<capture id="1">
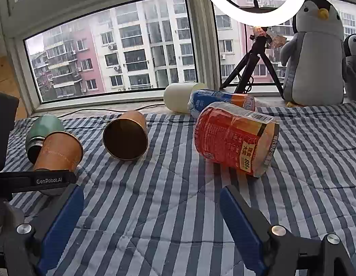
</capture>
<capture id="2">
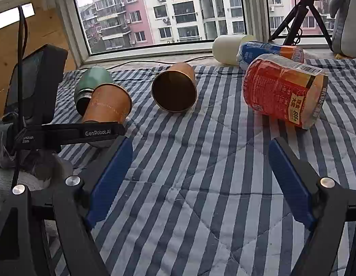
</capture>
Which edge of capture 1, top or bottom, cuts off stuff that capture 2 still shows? Bottom.
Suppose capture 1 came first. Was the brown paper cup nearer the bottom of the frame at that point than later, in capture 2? Yes.
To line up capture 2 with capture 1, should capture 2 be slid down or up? Down.
